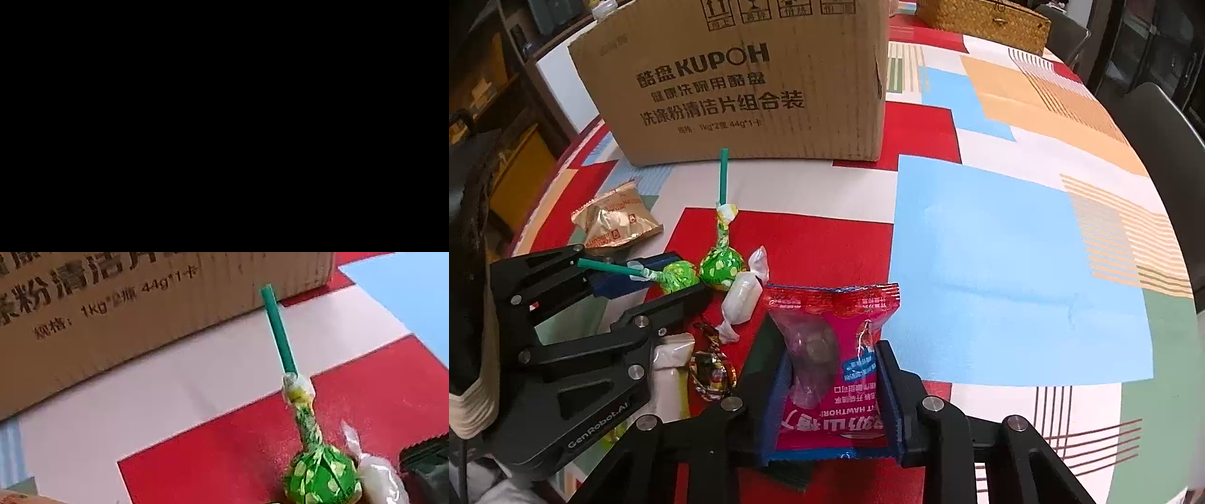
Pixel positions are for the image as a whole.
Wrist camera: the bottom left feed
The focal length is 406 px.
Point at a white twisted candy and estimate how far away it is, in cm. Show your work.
Pixel: (384, 492)
Endpoints: (362, 490), (397, 472)
Size in pixels = √((397 − 362)² + (490 − 472)²) = 39 px
Real size ≈ 1.3 cm
Distance = focal length × real size / size in pixels = 406 × 1.3 / 39 = 13.5 cm
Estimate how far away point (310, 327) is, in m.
0.20
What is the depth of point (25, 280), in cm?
11.9
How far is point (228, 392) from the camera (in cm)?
17.1
